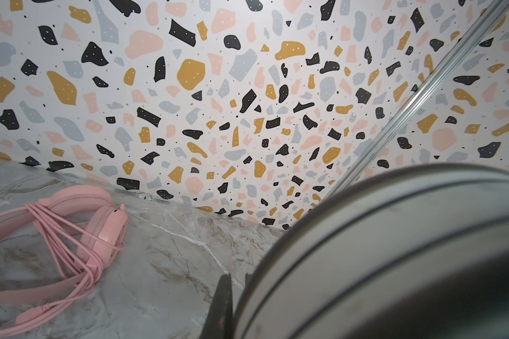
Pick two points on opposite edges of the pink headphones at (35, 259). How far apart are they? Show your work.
Physical size ≈ 17.5 cm
Endpoints: (16, 208), (56, 315)
Size in pixels = √((56 - 16)² + (315 - 208)²) = 114 px
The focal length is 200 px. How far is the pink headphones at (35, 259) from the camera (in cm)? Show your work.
Distance = focal length × physical size / size in pixels = 200 × 17.5 / 114 = 30.7 cm
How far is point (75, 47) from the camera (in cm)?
37.9
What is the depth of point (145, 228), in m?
0.486
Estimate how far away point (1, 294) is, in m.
0.254
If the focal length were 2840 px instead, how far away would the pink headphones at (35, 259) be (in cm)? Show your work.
Distance = focal length × physical size / size in pixels = 2840 × 17.5 / 114 = 436.0 cm
